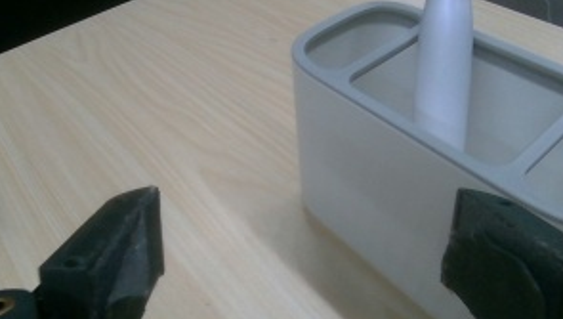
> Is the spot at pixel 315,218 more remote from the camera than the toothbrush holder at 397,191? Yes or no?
yes
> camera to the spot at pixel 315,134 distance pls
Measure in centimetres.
I'd estimate 20.8 cm.
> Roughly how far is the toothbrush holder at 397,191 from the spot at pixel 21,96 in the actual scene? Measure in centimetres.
Roughly 35.4 cm.
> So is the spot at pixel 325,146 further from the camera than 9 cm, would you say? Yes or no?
yes
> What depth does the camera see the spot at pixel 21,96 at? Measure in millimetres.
The spot at pixel 21,96 sits about 373 mm away.
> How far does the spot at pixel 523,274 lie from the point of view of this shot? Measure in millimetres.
It's 76 mm away.
